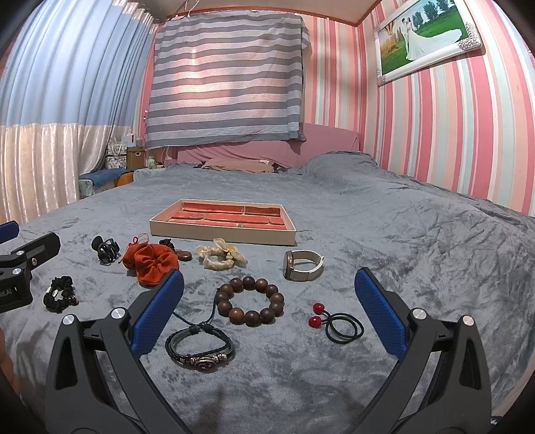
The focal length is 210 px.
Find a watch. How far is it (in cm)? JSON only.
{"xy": [303, 264], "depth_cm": 37.7}
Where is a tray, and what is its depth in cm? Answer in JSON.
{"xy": [223, 231], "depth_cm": 42.9}
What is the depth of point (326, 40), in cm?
182.0
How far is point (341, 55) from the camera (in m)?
1.880
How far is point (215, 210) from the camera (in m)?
0.653
